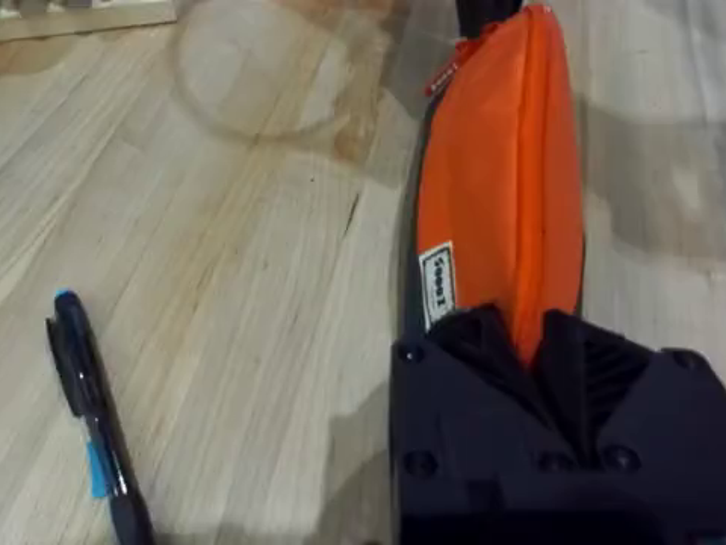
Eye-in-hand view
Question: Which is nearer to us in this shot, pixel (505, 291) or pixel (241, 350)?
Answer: Pixel (505, 291)

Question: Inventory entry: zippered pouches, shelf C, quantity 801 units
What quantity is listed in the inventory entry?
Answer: 801 units

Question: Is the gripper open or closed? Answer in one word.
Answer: Closed

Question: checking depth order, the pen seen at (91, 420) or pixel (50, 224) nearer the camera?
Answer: The pen seen at (91, 420)

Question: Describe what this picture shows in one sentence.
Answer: A black gripper is at an orange zippered pouch on a light wooden table, with a dark pen with blue accents lying to the left.

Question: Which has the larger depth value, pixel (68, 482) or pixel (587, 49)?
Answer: Pixel (587, 49)

